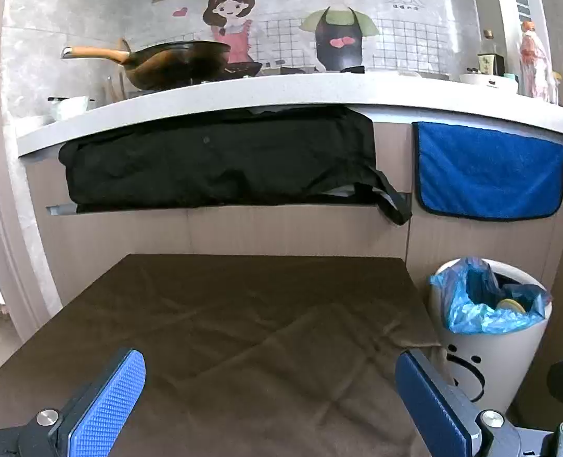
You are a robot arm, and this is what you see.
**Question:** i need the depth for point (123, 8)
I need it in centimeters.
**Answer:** 98.7 centimeters

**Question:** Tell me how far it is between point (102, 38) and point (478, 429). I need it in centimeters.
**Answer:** 136.7 centimeters

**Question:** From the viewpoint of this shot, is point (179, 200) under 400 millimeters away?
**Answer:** no

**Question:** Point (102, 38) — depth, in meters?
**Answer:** 0.917 meters

